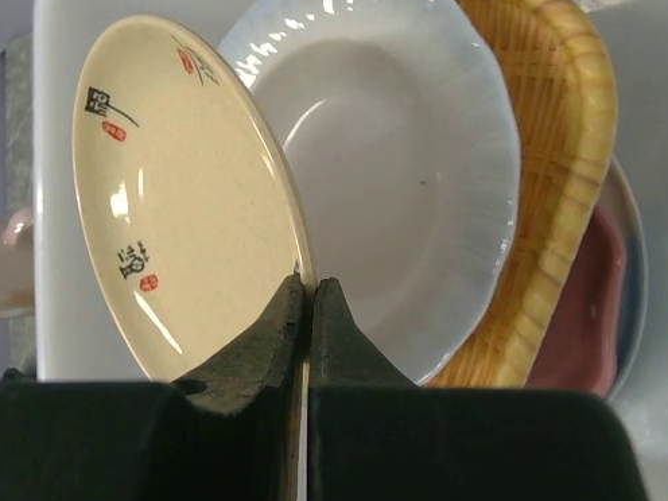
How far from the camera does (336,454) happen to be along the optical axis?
0.106 ft

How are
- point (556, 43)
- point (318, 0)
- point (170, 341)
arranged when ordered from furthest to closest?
1. point (170, 341)
2. point (318, 0)
3. point (556, 43)

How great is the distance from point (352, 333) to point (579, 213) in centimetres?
10.4

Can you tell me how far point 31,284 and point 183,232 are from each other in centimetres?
28.9

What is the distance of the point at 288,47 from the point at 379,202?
8.0 centimetres

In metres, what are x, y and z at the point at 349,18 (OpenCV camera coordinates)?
(0.006, -0.090, 0.199)

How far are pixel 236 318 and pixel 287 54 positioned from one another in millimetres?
114

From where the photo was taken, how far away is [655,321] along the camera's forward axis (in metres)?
0.219

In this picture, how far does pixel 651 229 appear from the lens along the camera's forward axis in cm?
21.7

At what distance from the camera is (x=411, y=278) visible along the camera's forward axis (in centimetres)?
18.9

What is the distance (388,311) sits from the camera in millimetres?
195

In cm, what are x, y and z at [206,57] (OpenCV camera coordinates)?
(-3.4, -5.2, 14.0)

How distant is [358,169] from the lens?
213 mm

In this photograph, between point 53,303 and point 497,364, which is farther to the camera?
point 53,303

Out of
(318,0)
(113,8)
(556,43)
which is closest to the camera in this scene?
(556,43)

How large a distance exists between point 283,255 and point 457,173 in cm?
6.3

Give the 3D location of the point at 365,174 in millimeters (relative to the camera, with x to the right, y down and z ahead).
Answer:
(13, -31, 210)

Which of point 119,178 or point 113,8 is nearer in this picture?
point 119,178

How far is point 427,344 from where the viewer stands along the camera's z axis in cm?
18.0

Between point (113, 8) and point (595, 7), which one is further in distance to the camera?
point (113, 8)

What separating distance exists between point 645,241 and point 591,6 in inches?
4.09

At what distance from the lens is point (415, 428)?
33 millimetres

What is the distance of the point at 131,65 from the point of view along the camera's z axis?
0.600 feet
